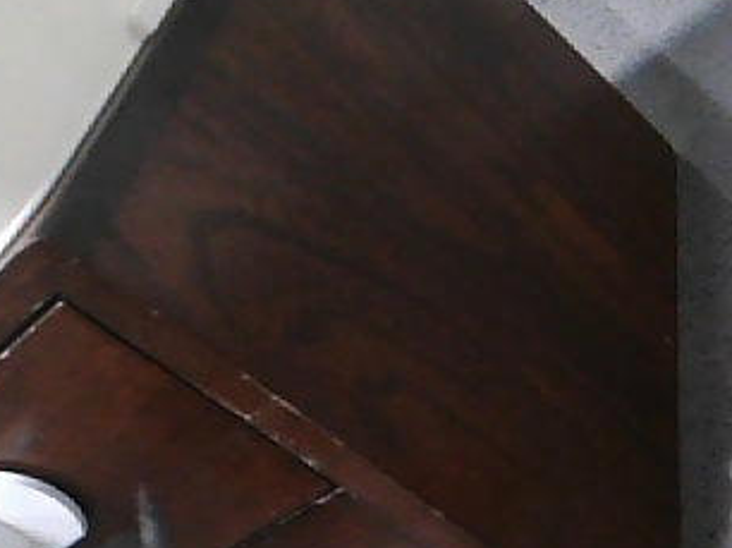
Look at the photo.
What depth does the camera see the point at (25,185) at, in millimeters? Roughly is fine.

~263 millimeters

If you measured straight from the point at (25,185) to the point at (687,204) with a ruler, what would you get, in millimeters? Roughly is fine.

~290 millimeters

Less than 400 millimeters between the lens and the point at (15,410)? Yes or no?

yes

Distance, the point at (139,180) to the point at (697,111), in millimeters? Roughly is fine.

~316 millimeters

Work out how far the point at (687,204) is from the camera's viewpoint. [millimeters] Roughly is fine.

~469 millimeters

